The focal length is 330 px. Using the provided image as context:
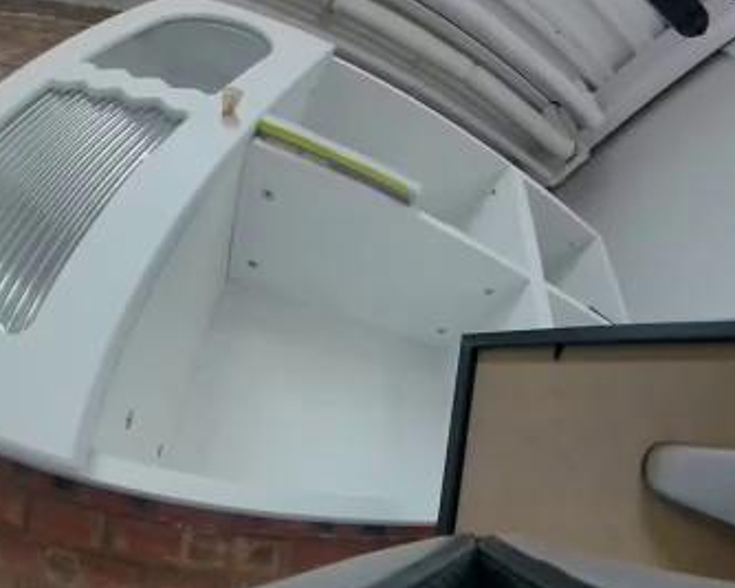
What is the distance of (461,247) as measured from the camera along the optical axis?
0.421m

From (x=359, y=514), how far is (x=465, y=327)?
401 millimetres

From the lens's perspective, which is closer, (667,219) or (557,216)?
(557,216)

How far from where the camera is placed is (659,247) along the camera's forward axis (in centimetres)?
82.3

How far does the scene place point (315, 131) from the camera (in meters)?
0.648

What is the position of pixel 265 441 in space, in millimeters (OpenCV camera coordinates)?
(-143, 185, 422)

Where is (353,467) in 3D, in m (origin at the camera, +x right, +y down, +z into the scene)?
(-0.031, 0.241, 0.437)

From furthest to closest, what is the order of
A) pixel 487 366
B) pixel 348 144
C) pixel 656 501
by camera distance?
pixel 348 144, pixel 487 366, pixel 656 501

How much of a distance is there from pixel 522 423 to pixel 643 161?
1.424 metres

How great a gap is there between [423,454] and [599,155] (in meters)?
1.534

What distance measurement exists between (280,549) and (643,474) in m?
0.477

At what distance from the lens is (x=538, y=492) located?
0.137m

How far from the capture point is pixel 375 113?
612 millimetres

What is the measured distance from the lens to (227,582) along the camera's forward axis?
34.6cm

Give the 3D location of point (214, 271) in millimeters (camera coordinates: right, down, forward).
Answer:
(-189, -31, 429)

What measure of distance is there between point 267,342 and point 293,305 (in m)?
0.076

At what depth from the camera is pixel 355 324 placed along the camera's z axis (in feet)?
1.869

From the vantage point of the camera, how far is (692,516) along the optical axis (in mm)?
75

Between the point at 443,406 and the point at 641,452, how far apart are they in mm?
456

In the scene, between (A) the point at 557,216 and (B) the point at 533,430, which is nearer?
(B) the point at 533,430

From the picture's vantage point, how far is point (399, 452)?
471 millimetres

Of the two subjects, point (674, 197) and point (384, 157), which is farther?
point (674, 197)

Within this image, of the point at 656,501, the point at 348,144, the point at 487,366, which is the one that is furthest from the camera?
the point at 348,144
